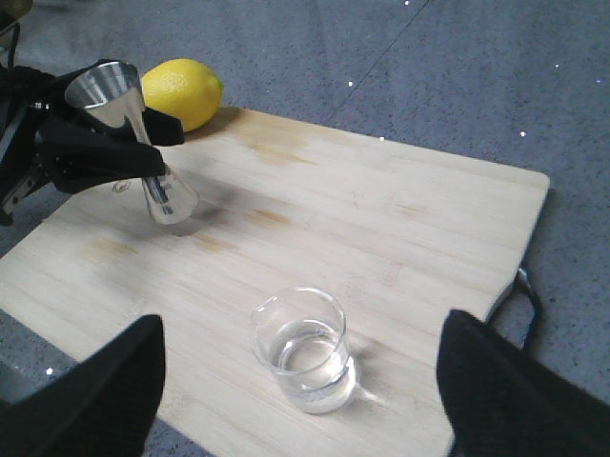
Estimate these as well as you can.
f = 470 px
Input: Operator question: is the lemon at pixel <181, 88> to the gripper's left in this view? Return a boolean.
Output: true
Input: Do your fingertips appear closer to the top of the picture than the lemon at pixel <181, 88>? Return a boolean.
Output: false
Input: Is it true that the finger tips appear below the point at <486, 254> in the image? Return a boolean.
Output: true
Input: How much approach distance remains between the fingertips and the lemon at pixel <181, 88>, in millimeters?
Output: 335 mm
